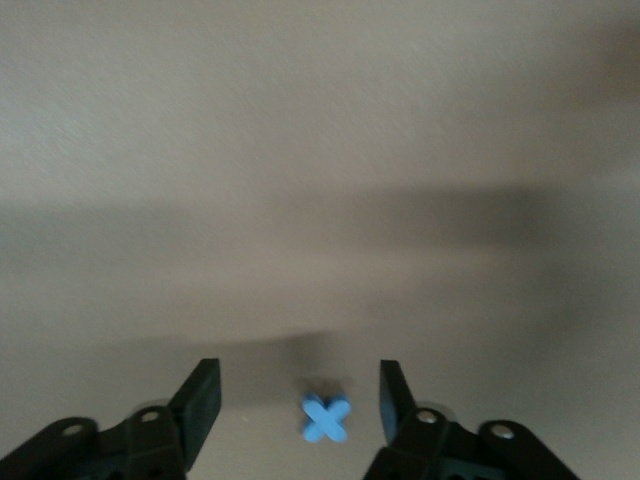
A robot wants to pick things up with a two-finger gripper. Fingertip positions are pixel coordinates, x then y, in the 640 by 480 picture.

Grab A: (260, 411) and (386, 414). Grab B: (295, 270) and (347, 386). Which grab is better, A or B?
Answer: A

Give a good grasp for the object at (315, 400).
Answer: [[283, 415], [367, 411]]

